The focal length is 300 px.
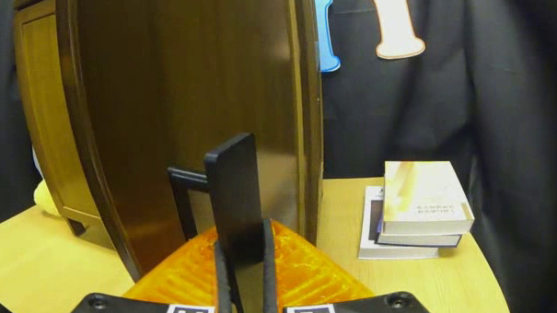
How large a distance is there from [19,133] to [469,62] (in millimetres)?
1653

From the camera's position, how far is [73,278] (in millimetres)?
452

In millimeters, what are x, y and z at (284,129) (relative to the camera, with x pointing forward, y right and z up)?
(313, 7, 32)

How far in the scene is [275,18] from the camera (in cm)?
26.1

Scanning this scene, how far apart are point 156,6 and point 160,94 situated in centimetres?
5.3

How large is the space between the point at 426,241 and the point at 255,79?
1.552 feet

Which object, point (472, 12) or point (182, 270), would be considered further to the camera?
point (472, 12)

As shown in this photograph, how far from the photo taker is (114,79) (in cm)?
11.3

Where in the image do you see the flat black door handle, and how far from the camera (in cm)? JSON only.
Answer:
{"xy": [236, 203], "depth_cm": 11.9}

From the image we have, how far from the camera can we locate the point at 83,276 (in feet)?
1.525

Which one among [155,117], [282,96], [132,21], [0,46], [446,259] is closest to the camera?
[132,21]

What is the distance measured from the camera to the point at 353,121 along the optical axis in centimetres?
101.1

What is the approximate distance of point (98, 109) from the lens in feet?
0.359

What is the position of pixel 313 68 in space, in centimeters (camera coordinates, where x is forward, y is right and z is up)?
(32.8, 4.2, 11.4)

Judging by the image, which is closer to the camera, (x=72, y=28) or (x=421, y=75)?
(x=72, y=28)

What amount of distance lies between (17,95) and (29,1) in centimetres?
70.1

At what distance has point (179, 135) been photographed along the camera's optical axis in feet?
0.518

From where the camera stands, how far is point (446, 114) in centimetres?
92.5
